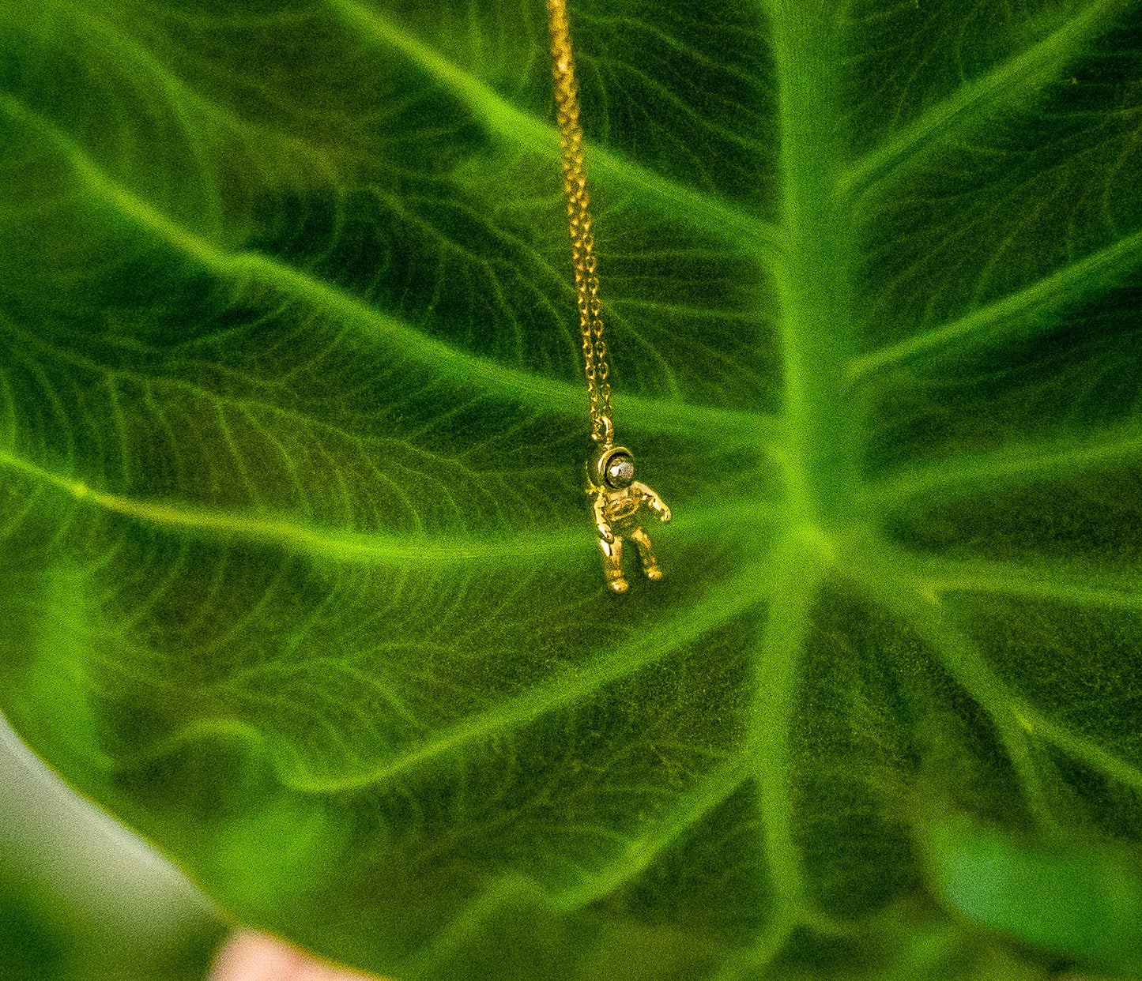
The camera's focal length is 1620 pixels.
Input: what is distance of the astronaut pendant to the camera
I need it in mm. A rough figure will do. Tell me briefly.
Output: It's 217 mm away.
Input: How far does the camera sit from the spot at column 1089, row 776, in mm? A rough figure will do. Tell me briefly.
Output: Approximately 212 mm.
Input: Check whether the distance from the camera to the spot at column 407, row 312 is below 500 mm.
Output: yes
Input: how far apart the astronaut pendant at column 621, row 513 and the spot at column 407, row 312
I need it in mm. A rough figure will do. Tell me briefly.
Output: Around 39 mm.
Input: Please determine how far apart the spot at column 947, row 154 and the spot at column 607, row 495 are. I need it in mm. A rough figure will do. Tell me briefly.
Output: About 62 mm.
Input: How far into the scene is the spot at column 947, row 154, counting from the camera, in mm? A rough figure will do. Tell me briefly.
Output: I'd estimate 207 mm.
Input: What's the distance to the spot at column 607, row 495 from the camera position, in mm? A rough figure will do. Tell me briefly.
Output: 217 mm.
